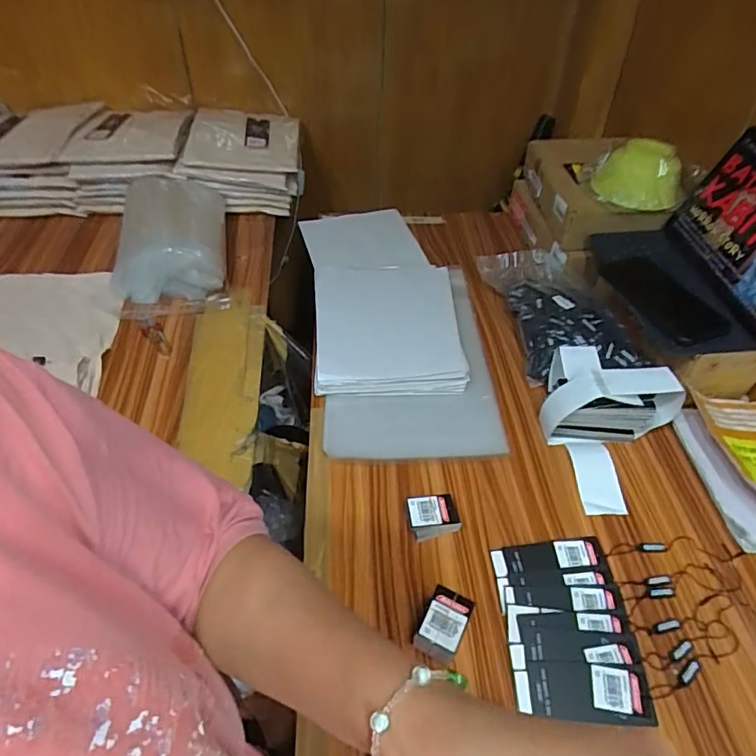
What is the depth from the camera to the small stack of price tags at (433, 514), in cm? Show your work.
Edges: (408, 521), (456, 509)
Real size across the view ≈ 5.6 cm
Size in pixels = √((456 - 408)² + (521 - 509)²) = 49 px
Focal length ≈ 530 px
Distance from the camera = focal length × real size / size in pixels = 530 × 5.6 / 49 = 60.6 cm
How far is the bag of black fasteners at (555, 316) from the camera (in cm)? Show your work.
Edges: (477, 258), (655, 364)
Real size across the view ≈ 31.9 cm
Size in pixels = √((655 - 477)² + (364 - 258)²) = 207 px
Distance from the camera = focal length × real size / size in pixels = 530 × 31.9 / 207 = 81.7 cm
